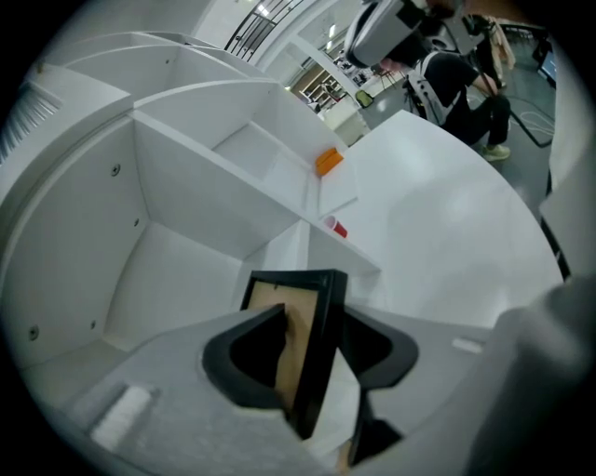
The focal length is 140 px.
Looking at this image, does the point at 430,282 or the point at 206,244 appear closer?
the point at 430,282

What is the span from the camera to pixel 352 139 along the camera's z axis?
3.677 ft

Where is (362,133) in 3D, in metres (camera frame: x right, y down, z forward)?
(0.545, -0.937, 1.052)

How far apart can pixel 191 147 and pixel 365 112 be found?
3631 millimetres

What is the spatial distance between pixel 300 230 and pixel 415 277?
268 mm

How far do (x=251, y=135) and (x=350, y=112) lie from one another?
93.6cm

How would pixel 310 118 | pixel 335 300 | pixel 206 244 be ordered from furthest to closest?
pixel 310 118 > pixel 206 244 > pixel 335 300

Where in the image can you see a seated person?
(456, 84)

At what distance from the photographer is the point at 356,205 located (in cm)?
47.4

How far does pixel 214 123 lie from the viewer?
279 millimetres

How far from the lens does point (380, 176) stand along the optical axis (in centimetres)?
43.8

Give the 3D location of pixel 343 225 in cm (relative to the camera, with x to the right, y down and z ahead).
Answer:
(14.3, -3.8, 48.3)

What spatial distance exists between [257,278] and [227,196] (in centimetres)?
10.6

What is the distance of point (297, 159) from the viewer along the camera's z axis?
741 mm

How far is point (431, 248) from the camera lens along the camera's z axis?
0.782ft

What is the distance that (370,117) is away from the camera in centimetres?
204.5

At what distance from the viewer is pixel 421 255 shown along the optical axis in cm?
25.1

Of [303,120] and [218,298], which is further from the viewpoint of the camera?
[303,120]
